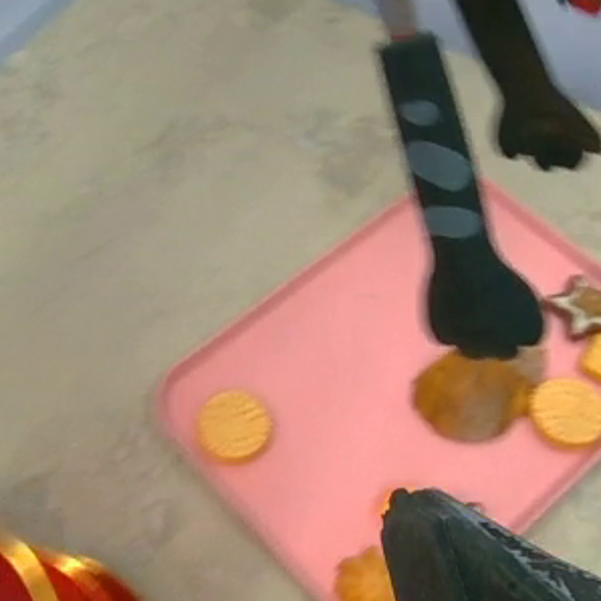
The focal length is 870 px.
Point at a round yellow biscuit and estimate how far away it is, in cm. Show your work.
Position in the image: (234, 426)
Edge pixels: (198, 426), (271, 426)
Size in pixels = 271 - 198 = 73 px
Physical size ≈ 4.6 cm
Distance = focal length × physical size / size in pixels = 870 × 4.6 / 73 = 54.8 cm
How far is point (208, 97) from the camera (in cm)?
69.9
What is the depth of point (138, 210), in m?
0.647
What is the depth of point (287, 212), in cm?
64.1
